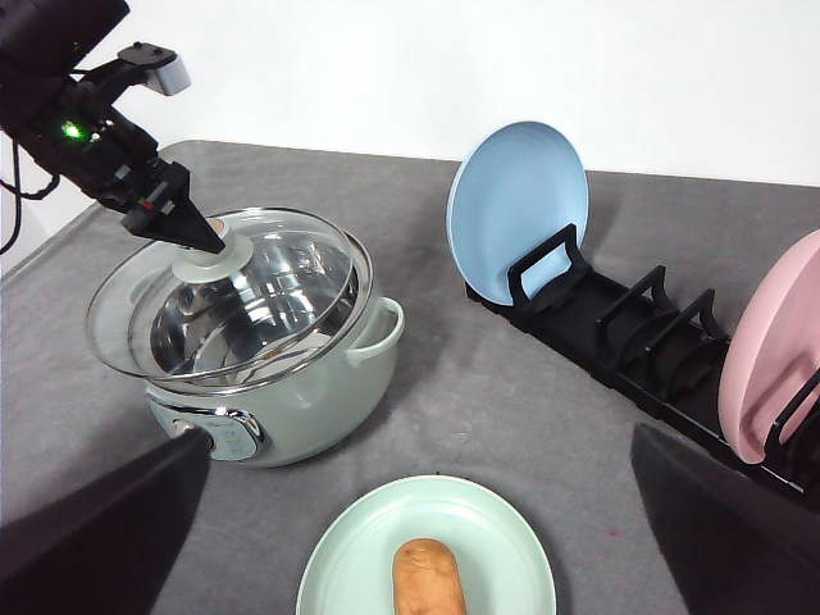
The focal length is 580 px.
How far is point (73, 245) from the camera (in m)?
0.929
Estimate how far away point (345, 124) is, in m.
0.976
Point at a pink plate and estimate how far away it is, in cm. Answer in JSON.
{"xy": [750, 390], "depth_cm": 42.9}
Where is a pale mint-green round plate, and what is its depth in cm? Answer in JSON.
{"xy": [505, 573], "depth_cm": 46.4}
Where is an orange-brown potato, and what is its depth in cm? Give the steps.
Pixel: (426, 569)
Edges: (393, 576), (458, 576)
Size in pixels = 458 - 393 = 65 px
Real size: about 4.8 cm
Distance from the camera = focal length * real size / size in pixels = 580 * 4.8 / 65 = 42.8 cm
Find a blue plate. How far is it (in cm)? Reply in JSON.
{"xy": [519, 188], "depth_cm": 65.0}
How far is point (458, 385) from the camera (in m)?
0.614
